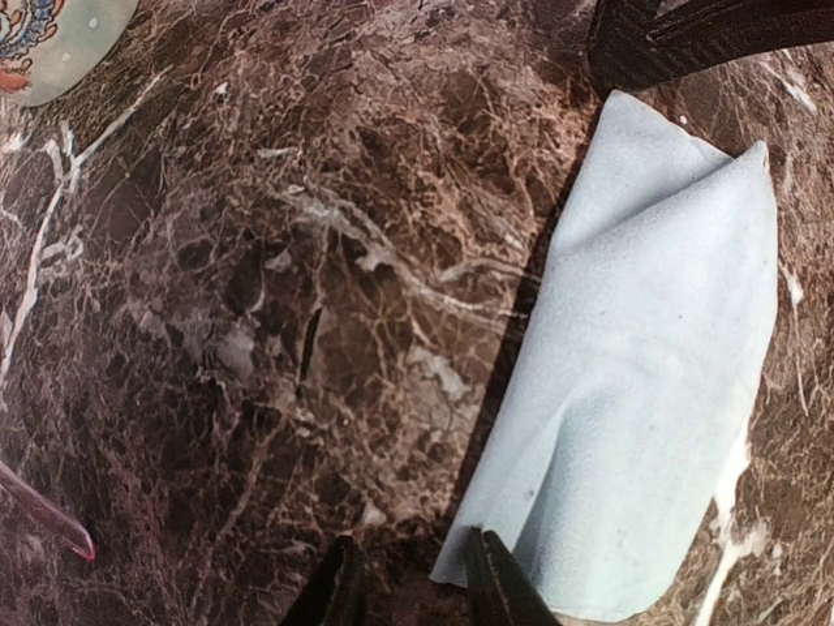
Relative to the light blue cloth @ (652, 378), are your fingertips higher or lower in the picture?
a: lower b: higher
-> a
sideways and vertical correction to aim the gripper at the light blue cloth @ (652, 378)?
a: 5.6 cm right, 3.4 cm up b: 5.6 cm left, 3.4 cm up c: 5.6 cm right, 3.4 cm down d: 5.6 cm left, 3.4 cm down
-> a
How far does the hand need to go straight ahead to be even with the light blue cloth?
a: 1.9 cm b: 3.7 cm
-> a
